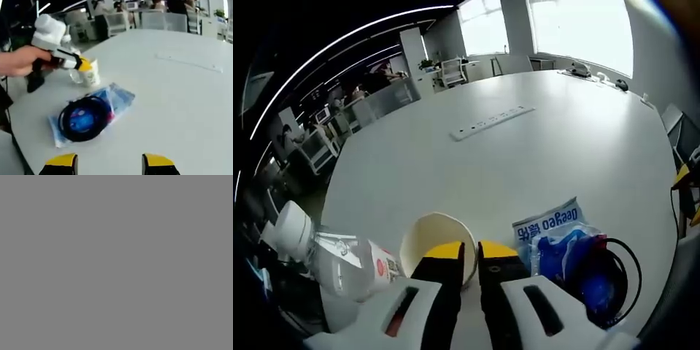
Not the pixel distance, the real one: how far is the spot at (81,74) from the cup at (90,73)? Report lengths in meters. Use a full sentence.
The actual distance between the spot at (81,74) and the cup at (90,73) is close to 0.027 m.
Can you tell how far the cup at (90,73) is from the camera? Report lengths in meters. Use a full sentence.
The cup at (90,73) sits 0.369 m from the camera.
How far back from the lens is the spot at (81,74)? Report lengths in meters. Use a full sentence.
The camera's distance to the spot at (81,74) comes out to 0.368 m.
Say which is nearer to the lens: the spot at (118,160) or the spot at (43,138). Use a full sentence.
When the spot at (118,160) and the spot at (43,138) are compared by distance to the camera, the closer is the spot at (118,160).
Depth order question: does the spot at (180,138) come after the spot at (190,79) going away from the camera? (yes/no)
No
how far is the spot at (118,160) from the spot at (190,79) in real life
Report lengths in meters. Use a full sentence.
The actual distance between the spot at (190,79) and the spot at (118,160) is close to 0.320 m.
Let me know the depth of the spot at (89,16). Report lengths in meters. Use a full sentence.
Along the camera's viewing axis, the spot at (89,16) is 3.841 m out.
